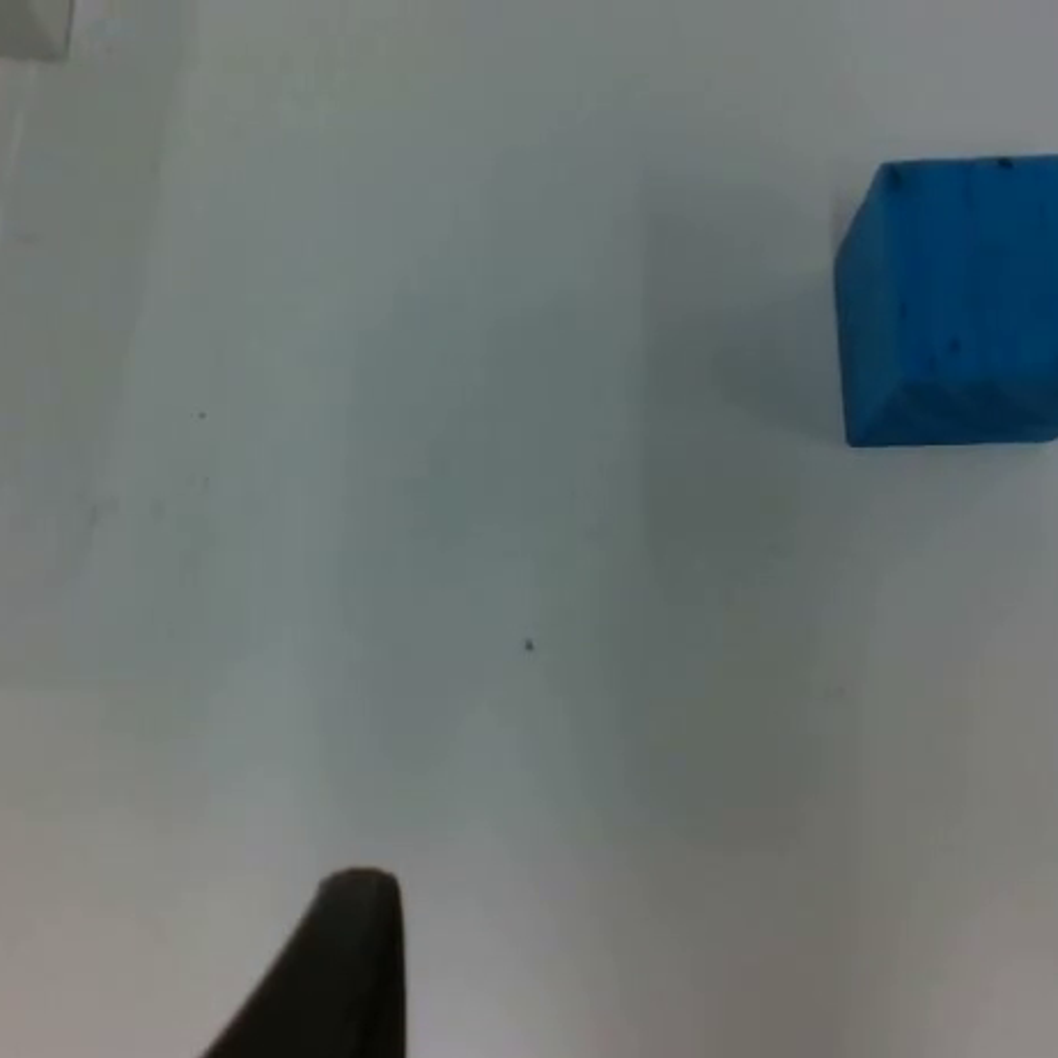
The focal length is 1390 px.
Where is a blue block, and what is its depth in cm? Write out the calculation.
Position in the image: (983, 269)
Endpoints: (980, 159), (991, 441)
Apparent span = √((991 − 980)² + (441 − 159)²) = 282 px
Real span ≈ 6.4 cm
Distance = focal length × real span ÷ apparent span = 1390 × 6.4 ÷ 282 = 31.5 cm
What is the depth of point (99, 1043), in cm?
32.0
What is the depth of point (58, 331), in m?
0.359
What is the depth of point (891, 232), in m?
0.298
